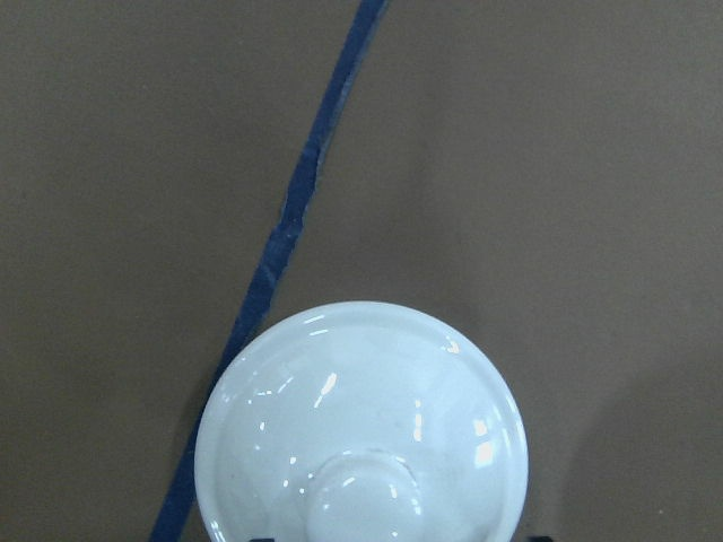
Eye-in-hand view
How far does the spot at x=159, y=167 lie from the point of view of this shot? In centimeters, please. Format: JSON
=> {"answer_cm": 18}
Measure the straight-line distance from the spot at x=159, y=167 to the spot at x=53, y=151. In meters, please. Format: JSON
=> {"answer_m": 0.04}
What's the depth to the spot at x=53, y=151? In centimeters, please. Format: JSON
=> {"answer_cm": 18}
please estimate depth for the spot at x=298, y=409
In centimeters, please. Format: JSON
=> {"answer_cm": 16}
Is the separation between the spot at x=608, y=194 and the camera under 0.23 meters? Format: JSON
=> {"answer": true}
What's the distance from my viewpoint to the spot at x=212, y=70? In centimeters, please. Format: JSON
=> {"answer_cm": 18}
